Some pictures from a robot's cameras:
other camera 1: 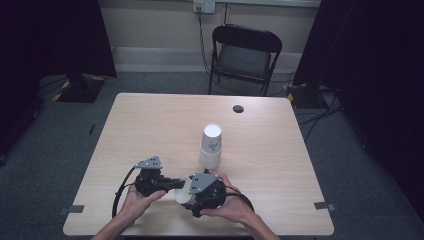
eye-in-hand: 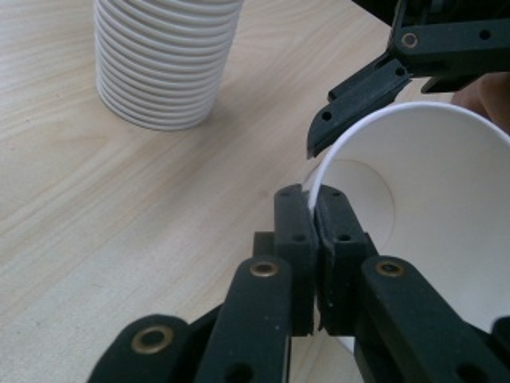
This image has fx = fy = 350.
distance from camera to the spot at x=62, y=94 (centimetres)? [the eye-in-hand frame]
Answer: 21
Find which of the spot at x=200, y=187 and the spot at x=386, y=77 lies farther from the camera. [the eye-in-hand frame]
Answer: spot at x=200, y=187
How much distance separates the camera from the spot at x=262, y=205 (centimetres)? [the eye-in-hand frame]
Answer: 20
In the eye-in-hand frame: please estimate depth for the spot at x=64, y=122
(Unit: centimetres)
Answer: 19
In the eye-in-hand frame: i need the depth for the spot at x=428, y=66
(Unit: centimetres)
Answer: 11
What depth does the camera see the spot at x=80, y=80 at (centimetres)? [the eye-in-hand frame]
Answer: 22
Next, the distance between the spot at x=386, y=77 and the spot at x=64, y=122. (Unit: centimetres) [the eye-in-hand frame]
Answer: 17
